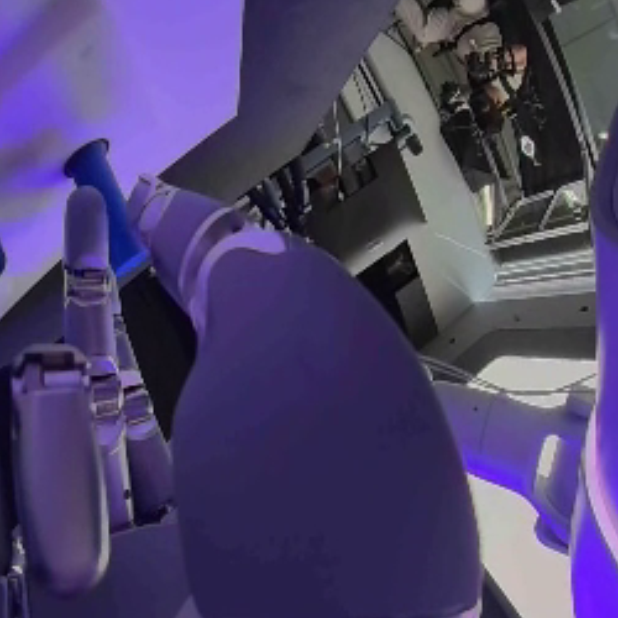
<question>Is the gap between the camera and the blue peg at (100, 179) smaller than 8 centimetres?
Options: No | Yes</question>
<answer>No</answer>
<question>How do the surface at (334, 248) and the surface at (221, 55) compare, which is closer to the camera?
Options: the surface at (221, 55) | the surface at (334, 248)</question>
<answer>the surface at (221, 55)</answer>
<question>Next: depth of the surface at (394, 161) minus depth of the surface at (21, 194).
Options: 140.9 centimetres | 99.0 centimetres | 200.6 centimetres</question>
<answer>140.9 centimetres</answer>
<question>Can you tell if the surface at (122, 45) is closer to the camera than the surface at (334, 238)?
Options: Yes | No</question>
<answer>Yes</answer>
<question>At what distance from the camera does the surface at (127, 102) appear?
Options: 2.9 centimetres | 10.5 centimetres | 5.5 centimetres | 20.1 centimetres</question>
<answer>10.5 centimetres</answer>
